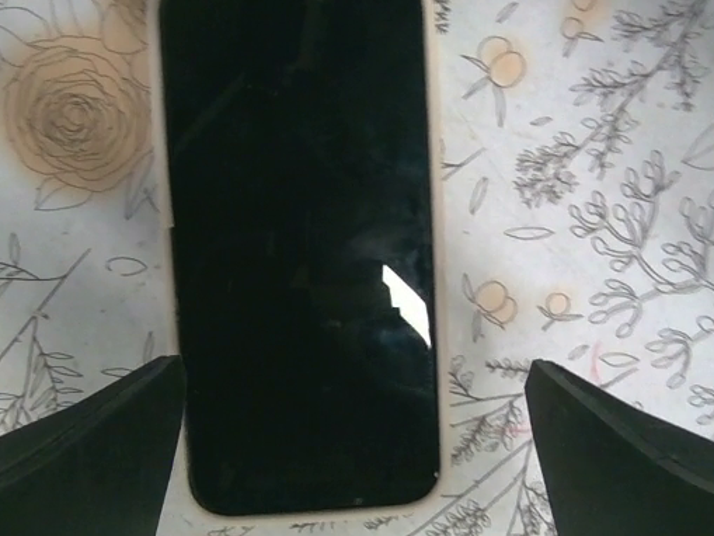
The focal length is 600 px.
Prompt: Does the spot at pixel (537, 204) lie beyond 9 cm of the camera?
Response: Yep

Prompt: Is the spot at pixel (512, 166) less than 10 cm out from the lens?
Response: Nope

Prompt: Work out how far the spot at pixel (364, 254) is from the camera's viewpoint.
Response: I'd estimate 16.2 cm.

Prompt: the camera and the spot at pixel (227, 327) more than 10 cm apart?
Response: Yep

